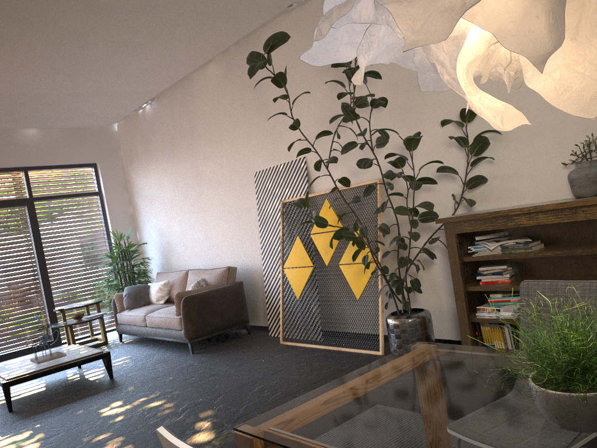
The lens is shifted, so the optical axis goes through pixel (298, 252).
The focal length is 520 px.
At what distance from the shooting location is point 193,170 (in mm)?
7429

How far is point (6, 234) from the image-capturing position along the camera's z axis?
26.4ft

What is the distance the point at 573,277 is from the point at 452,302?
1.11 m

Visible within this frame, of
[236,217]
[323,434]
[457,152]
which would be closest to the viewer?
[323,434]

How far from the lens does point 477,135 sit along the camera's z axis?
3983 mm

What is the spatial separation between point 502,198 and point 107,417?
3.65 m

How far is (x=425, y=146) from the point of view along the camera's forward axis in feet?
14.8

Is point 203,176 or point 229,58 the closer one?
point 229,58

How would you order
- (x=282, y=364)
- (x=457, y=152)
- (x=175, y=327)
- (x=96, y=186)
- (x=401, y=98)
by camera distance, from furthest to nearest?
1. (x=96, y=186)
2. (x=175, y=327)
3. (x=282, y=364)
4. (x=401, y=98)
5. (x=457, y=152)

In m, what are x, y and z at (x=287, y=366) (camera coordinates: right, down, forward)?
(-0.11, 1.08, 4.89)

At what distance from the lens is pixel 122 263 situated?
833 cm

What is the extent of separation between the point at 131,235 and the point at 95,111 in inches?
77.9

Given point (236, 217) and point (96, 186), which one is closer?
point (236, 217)

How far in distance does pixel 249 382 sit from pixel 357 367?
967 millimetres

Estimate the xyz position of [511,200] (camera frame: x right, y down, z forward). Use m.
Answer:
(1.66, -0.40, 4.01)

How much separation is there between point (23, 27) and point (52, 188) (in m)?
4.38

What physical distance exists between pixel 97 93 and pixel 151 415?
14.8 ft

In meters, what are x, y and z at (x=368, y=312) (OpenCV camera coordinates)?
(0.66, 0.57, 4.88)

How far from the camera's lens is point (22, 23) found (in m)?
4.47

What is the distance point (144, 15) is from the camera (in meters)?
4.72

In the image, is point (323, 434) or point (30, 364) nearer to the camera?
point (323, 434)

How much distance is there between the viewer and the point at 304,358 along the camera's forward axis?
16.6 feet

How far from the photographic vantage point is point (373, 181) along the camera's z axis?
4910mm
